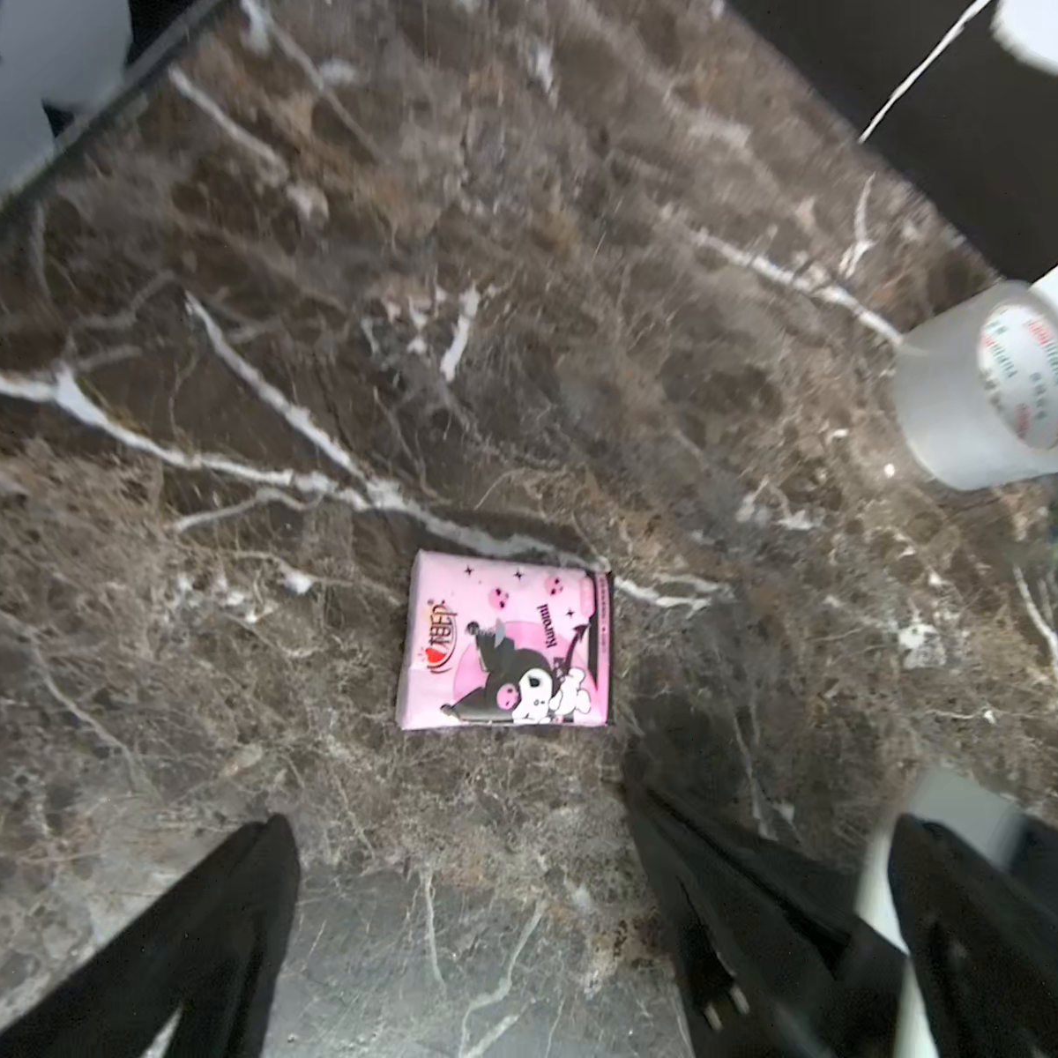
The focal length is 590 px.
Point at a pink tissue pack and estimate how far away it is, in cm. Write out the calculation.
Pixel: (510, 629)
Endpoints: (408, 639), (610, 662)
Size in the image = sqrt((610 - 408)^2 + (662 - 639)^2) = 203 px
Physical size: about 6.9 cm
Depth = focal length * physical size / size in the image = 590 * 6.9 / 203 = 20.1 cm
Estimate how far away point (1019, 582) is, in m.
0.349
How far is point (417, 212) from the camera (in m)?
0.242
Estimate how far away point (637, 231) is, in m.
0.283
